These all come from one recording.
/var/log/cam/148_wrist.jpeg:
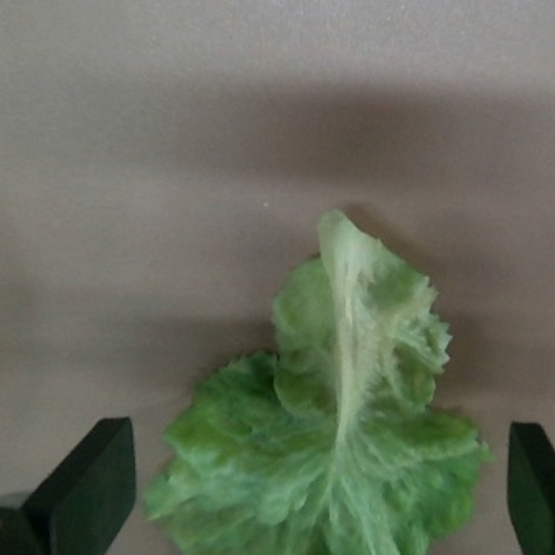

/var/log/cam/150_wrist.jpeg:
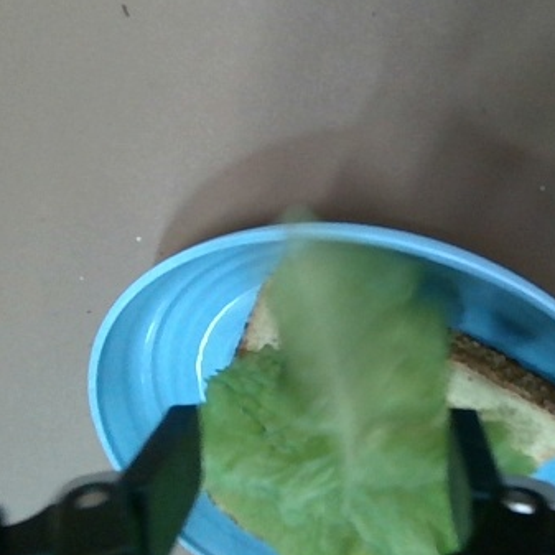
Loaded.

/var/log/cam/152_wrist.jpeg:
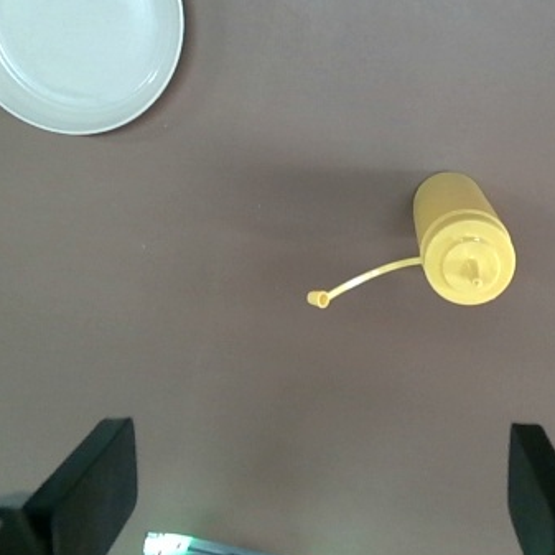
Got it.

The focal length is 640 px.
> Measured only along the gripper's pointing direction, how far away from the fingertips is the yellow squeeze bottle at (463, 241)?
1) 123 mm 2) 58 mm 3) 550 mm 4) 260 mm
4
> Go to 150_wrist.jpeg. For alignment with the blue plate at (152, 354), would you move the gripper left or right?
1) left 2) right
1
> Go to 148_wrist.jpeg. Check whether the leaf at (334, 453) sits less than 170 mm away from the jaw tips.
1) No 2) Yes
2
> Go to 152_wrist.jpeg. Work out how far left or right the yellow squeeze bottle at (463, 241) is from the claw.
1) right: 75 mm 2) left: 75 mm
1
